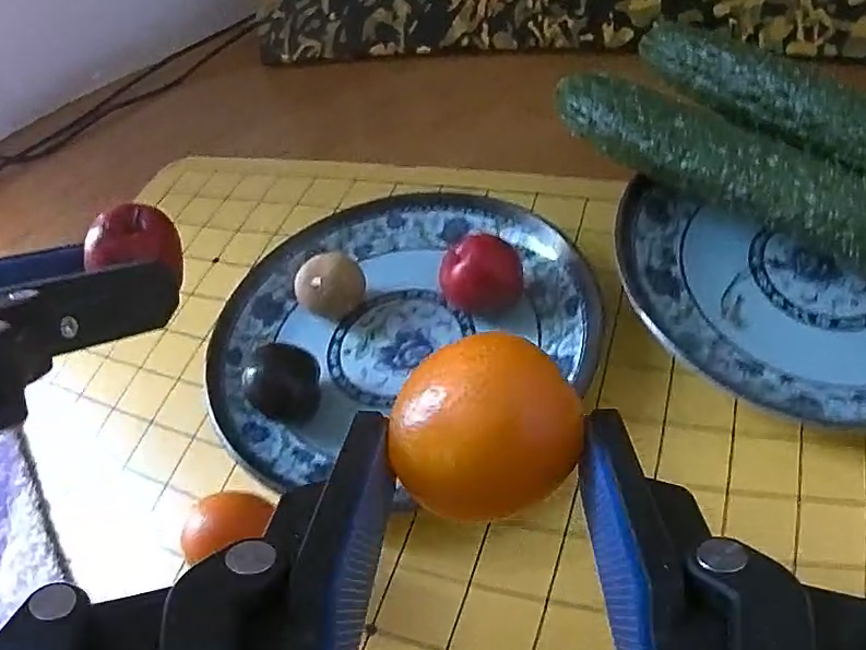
If this photo were rotated 180 degrees, would the smaller red fruit located at (479, 269) end up to the right or left of the apple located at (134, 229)? left
False or true: from the camera, it is false that the smaller red fruit located at (479, 269) is right of the apple? false
